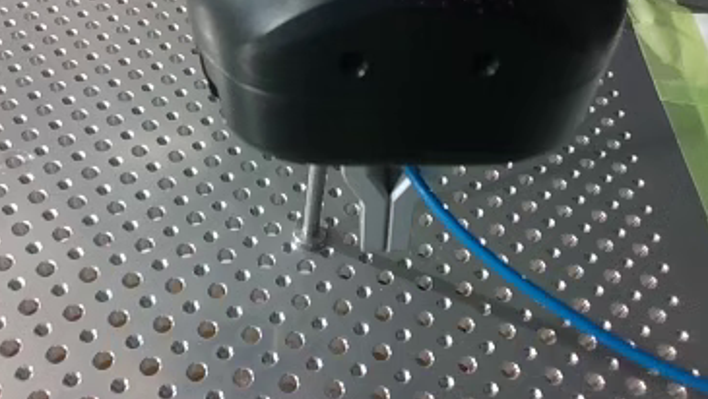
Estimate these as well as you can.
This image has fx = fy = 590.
Is the post at (315, 206) more than 46 cm from where the picture was taken?
Options: No | Yes
No
Is the table at (119, 248) more than 62 cm from where the picture was taken?
Options: Yes | No
No
Is point (24, 357) more than 10 cm from where the picture was taken?
Options: No | Yes
Yes
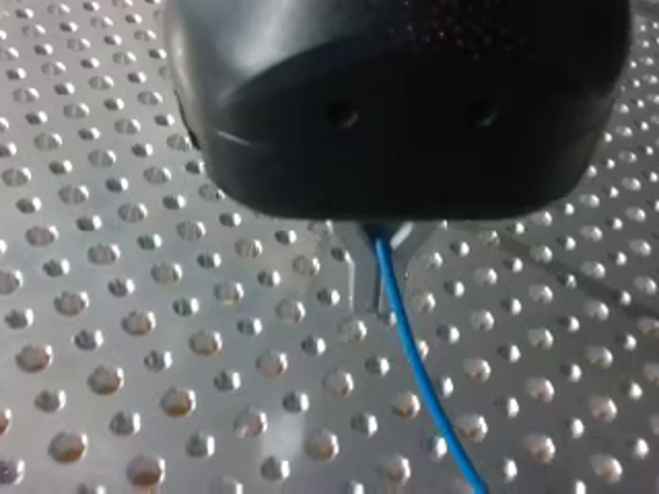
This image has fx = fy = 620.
Is the perforated table at (95, 309) more than 9 cm from where the picture was taken?
Options: No | Yes
Yes
Is point (587, 322) more than 10 cm from where the picture was taken?
Options: Yes | No
Yes
Is point (563, 418) more than 40 cm from where the picture was taken?
Options: No | Yes
No
